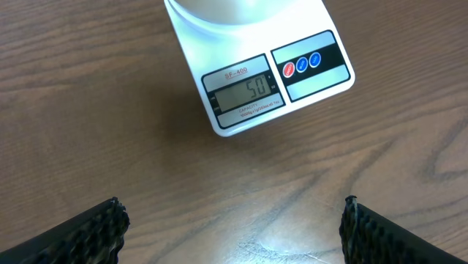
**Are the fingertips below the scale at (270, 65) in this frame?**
yes

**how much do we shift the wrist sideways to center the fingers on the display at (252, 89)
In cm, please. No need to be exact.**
2 centimetres right

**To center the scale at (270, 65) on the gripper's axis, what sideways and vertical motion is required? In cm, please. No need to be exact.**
4 centimetres right, then 3 centimetres up

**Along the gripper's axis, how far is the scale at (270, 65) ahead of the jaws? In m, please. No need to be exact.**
0.17 metres

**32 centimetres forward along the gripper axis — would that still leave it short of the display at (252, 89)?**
no

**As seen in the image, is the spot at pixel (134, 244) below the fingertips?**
yes

